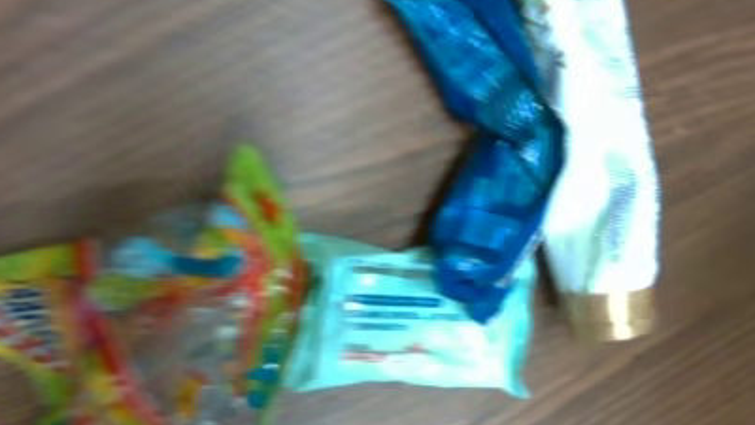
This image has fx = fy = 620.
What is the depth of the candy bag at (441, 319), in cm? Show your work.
Real size ≈ 12.0 cm
Opposite edges: (304, 312), (531, 325)
Size in the image = √((531 − 304)² + (325 − 312)²) = 227 px
Depth = focal length × real size ÷ size in the image = 620 × 12.0 ÷ 227 = 32.8 cm
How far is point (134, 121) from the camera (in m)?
0.28
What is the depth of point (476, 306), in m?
0.31
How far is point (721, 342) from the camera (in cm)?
40.0
